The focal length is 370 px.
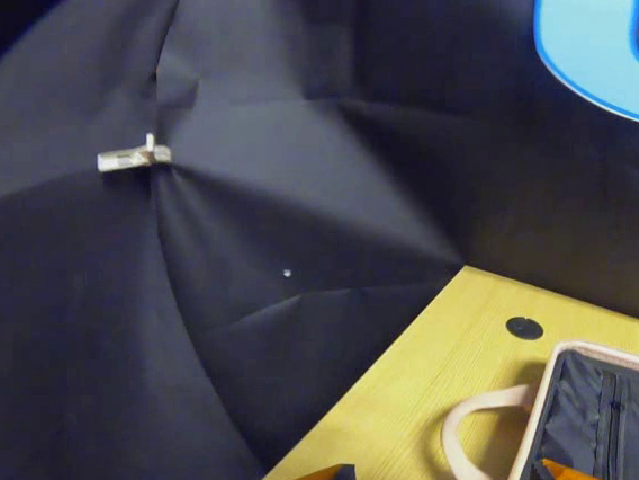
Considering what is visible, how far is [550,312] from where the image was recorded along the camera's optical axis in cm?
45.5

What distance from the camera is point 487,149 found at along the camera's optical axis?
42.3cm

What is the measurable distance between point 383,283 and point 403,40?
44.1 centimetres

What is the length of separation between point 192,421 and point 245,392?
0.11 metres

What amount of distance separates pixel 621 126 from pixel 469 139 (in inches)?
7.71

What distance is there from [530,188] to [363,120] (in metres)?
0.26

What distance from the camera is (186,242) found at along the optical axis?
46.3 centimetres

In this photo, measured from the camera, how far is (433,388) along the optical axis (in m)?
0.34

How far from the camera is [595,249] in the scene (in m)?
0.40

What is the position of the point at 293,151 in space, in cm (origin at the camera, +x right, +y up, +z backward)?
(-4.4, 14.0, -49.9)

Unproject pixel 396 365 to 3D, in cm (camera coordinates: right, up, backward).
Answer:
(8.3, -16.1, -37.8)

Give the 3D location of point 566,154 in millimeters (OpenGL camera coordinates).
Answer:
(284, 134, -354)

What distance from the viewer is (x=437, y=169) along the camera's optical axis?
1.618ft

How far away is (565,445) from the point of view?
0.627 feet

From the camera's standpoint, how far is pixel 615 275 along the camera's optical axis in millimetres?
394

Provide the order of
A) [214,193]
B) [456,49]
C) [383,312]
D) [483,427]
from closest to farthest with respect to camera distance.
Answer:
1. [483,427]
2. [456,49]
3. [214,193]
4. [383,312]

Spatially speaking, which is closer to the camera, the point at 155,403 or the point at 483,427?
the point at 483,427

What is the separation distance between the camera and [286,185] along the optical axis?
509 mm

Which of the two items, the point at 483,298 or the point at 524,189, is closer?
the point at 524,189

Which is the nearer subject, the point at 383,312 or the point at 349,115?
the point at 349,115

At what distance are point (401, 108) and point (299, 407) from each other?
0.55 metres

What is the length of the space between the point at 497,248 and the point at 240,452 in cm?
56.3

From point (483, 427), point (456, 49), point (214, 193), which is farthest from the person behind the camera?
point (214, 193)
